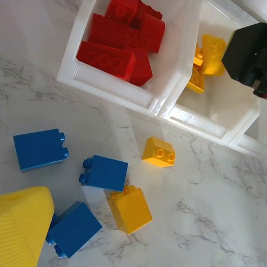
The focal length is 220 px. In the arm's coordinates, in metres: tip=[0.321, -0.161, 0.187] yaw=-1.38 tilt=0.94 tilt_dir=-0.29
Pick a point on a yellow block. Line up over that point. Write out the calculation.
Yellow block: pixel (129, 208)
Spot straight below the gripper: (78, 195)
Error right in the image ~ 0.047 m
Error up in the image ~ -0.012 m
Image right, in the arm's axes = (cos(yaw), sin(yaw)) = (cos(-1.38), sin(-1.38)) = (0.190, -0.982)
Image up, in the arm's axes = (-sin(yaw), cos(yaw)) = (0.982, 0.190)
Move = error right * image right + error up * image up = 0.047 * (0.190, -0.982) + (-0.012) * (0.982, 0.190) = (-0.003, -0.048) m
Goal = tip + move = (0.321, -0.161) + (-0.003, -0.048) = (0.318, -0.209) m
Distance to move = sqrt((-0.003)**2 + (-0.048)**2) = 0.048 m
Lined up to begin with (within 0.02 m)? 0.048 >= 0.02, so no
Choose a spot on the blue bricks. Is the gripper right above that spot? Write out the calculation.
Blue bricks: pixel (105, 172)
Spot straight below the gripper: (78, 195)
Error right in the image ~ 0.019 m
Error up in the image ~ 0.024 m
Image right, in the arm's axes = (cos(yaw), sin(yaw)) = (cos(-1.38), sin(-1.38)) = (0.190, -0.982)
Image up, in the arm's axes = (-sin(yaw), cos(yaw)) = (0.982, 0.190)
Move = error right * image right + error up * image up = 0.019 * (0.190, -0.982) + 0.024 * (0.982, 0.190) = (0.027, -0.014) m
Goal = tip + move = (0.321, -0.161) + (0.027, -0.014) = (0.348, -0.175) m
Distance to move = sqrt(0.027**2 + (-0.014)**2) = 0.030 m
Lined up (within 0.02 m)? 0.030 >= 0.02, so no
